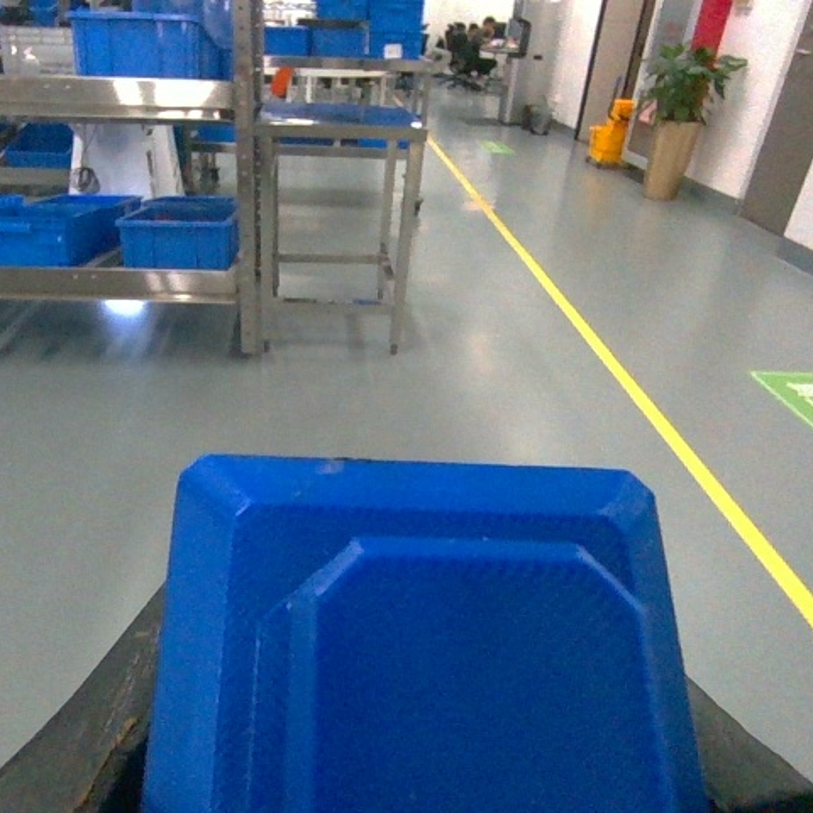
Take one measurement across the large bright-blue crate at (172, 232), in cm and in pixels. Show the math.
Real size ≈ 36.0 cm
Endpoints: (121, 232), (237, 232)
Size in pixels = 237 - 121 = 116 px
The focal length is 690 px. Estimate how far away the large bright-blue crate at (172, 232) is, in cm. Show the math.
Distance = focal length × real size / size in pixels = 690 × 36.0 / 116 = 214.1 cm
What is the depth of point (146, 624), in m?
0.072
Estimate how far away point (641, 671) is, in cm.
6.2
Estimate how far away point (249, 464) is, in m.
0.067
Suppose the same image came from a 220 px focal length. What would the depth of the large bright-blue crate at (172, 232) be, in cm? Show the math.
Distance = focal length × real size / size in pixels = 220 × 36.0 / 116 = 68.3 cm
